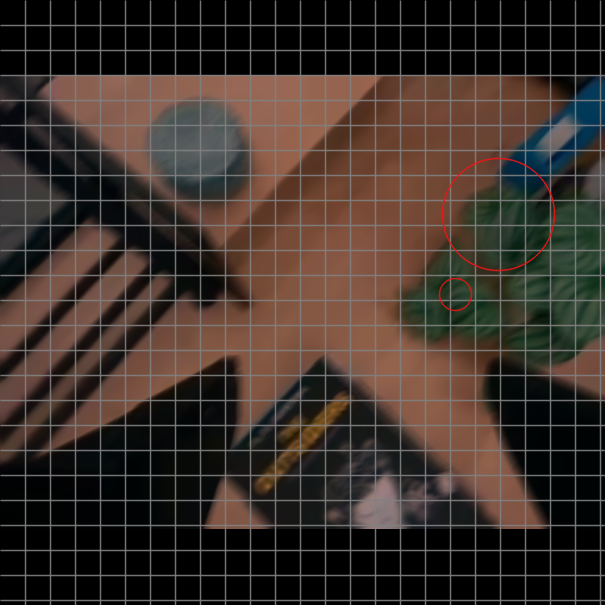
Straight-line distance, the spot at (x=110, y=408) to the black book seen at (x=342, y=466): two hundred thirty-five millimetres.
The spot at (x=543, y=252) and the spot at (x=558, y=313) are fifty millimetres apart.
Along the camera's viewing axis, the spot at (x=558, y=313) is two hundred ninety-eight millimetres out.
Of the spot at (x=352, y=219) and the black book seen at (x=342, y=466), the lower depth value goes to the black book seen at (x=342, y=466).
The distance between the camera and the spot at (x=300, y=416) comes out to three hundred seventy-five millimetres.
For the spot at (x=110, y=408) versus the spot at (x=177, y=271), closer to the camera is the spot at (x=177, y=271).
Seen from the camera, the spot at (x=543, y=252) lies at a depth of three hundred eight millimetres.
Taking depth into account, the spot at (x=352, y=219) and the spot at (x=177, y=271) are two hundred twenty-six millimetres apart.
